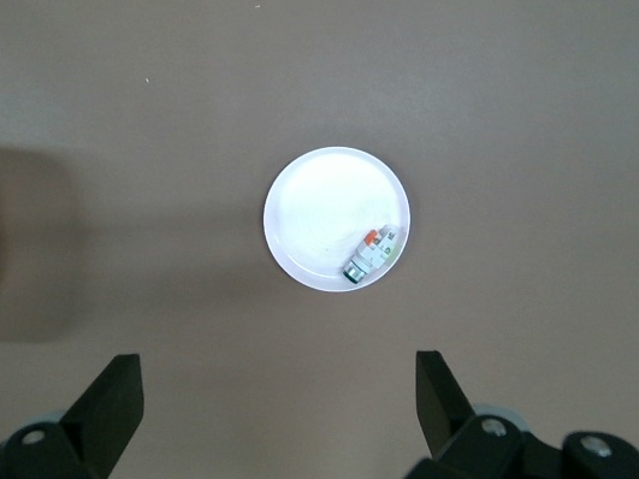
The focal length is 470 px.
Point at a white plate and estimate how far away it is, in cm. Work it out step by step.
Pixel: (335, 195)
Edge pixels: (264, 219), (409, 219)
Apparent size = 409 − 264 = 145 px
True size ≈ 18.5 cm
Depth = focal length × true size / apparent size = 470 × 18.5 / 145 = 60.0 cm
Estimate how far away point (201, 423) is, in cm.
62.9
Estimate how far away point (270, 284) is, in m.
0.612
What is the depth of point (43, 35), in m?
0.584
